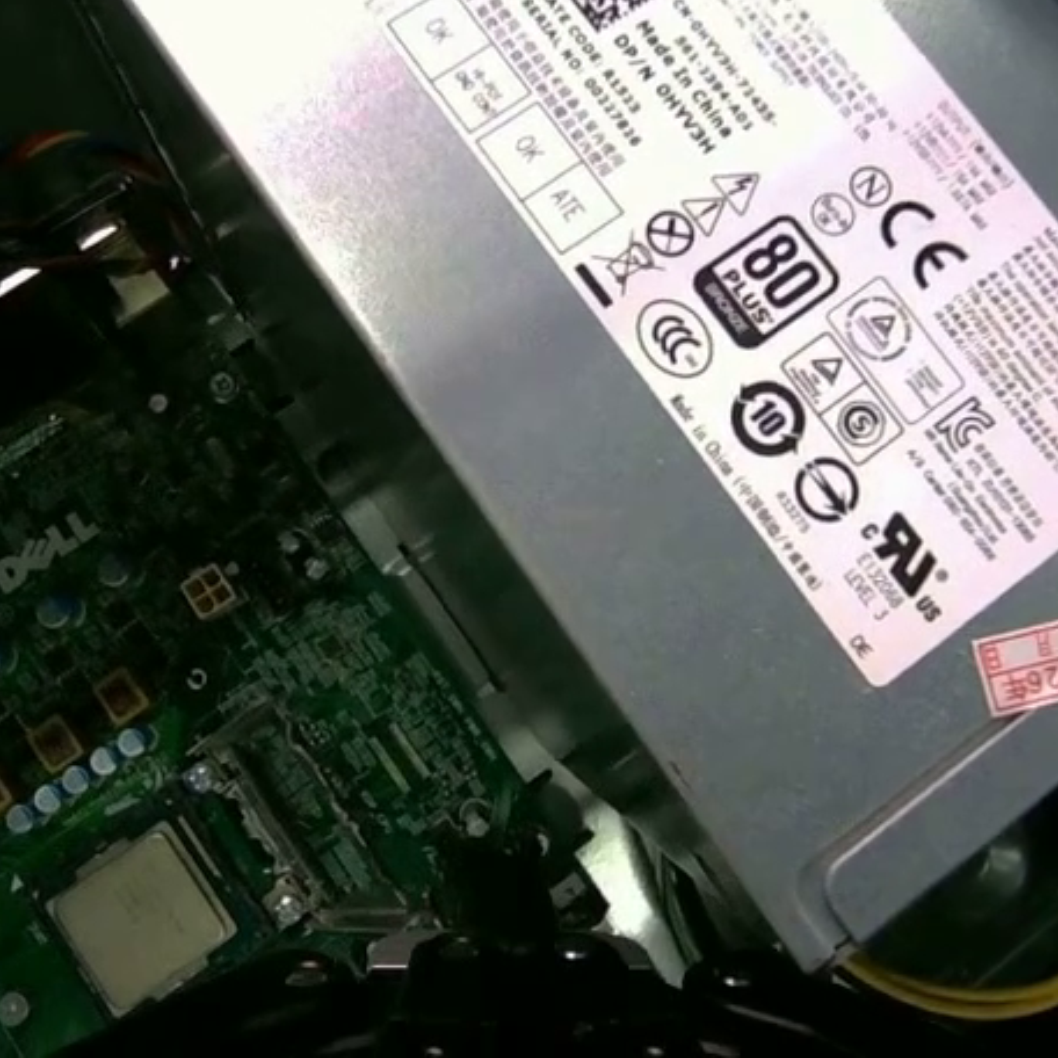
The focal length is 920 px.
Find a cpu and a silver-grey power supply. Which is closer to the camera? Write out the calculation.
Cpu: pixel (145, 922), depth ≈ 20.3 cm
Silver-grey power supply: pixel (722, 339), depth ≈ 8.4 cm
Depths: 8.4 < 20.3
Closer to the camera: silver-grey power supply
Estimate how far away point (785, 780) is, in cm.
7.9
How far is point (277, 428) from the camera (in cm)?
22.6
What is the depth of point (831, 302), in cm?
8.5
